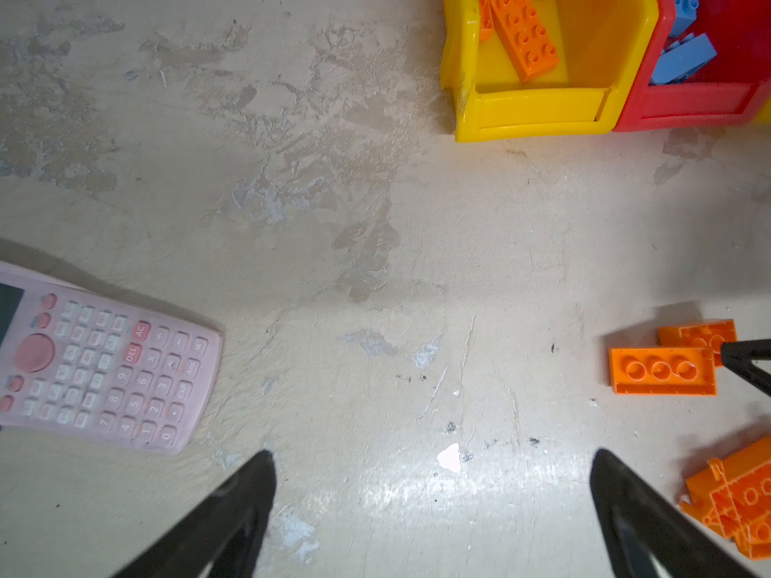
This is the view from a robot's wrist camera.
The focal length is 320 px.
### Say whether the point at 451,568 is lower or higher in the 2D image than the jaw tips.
Lower.

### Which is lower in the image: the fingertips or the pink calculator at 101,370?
The fingertips.

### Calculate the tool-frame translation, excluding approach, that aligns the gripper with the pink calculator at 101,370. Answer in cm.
19.6 centimeters left, 4.6 centimeters down.

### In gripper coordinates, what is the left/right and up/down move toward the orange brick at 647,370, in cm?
16.0 centimeters right, 7.4 centimeters down.

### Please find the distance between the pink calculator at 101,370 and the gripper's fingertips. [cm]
Around 22.1 centimeters.

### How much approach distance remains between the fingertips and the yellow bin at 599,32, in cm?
Around 21.4 centimeters.

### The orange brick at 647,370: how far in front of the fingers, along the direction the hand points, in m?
Around 0.120 meters.

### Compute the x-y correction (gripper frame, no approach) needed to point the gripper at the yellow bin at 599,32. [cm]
12.2 centimeters right, 13.0 centimeters up.

